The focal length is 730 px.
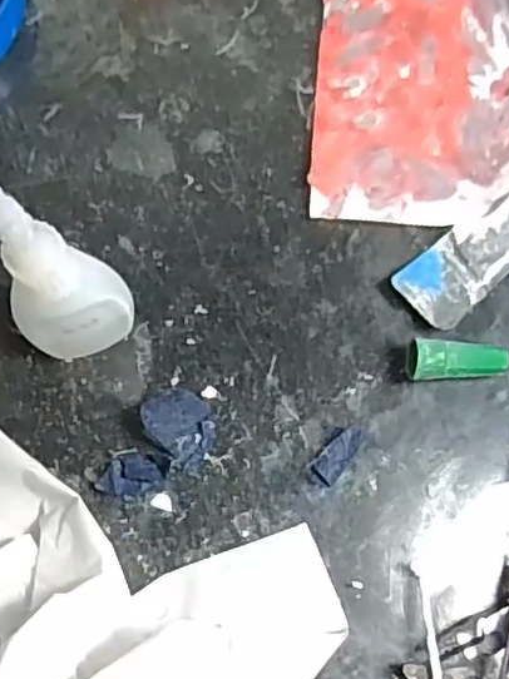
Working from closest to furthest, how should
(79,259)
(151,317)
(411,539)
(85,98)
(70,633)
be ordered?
1. (70,633)
2. (79,259)
3. (411,539)
4. (151,317)
5. (85,98)

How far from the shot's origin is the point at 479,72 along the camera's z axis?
29.2 cm

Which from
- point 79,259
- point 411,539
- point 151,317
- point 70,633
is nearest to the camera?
point 70,633

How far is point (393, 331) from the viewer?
262 millimetres

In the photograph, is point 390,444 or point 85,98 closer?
point 390,444

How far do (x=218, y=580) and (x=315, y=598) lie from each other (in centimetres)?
3.2

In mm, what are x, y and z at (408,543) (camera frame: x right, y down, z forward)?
(52, 69, 238)

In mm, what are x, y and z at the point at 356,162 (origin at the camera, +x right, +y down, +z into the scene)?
(37, -61, 279)

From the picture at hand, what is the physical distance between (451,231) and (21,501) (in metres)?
0.175

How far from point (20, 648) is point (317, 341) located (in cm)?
14.0

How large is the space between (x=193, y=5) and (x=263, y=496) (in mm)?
186

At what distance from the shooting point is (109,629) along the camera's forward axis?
8.04 inches

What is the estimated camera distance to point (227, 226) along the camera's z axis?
0.276 m

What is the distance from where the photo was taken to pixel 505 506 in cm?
23.9

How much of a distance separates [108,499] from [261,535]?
0.173ft

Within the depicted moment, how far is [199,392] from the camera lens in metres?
0.254

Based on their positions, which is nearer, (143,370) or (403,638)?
(403,638)

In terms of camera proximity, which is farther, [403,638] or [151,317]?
[151,317]

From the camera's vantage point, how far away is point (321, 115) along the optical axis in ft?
0.939

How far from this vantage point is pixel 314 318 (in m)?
0.264

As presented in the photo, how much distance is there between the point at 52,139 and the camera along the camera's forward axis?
11.32 inches

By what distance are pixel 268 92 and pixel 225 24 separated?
32 millimetres

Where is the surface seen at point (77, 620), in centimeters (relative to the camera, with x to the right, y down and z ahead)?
(-5.0, 7.9, 19.6)
